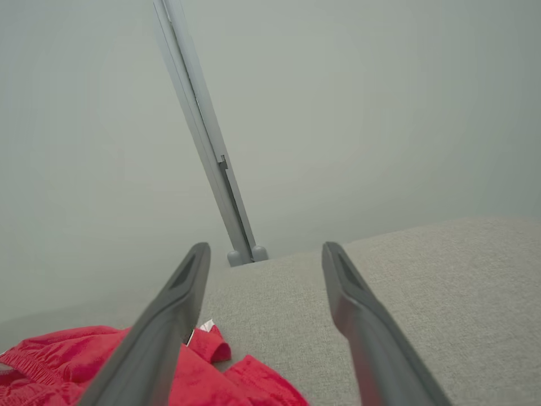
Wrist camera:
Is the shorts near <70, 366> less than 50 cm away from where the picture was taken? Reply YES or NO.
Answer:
YES.
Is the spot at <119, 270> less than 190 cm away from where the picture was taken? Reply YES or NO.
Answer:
YES.
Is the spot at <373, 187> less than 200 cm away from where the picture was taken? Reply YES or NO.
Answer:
YES.
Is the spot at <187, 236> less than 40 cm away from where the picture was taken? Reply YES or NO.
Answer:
NO.
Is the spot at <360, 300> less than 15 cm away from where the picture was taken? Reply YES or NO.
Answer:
YES.
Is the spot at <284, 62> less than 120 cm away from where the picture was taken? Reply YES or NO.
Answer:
YES.
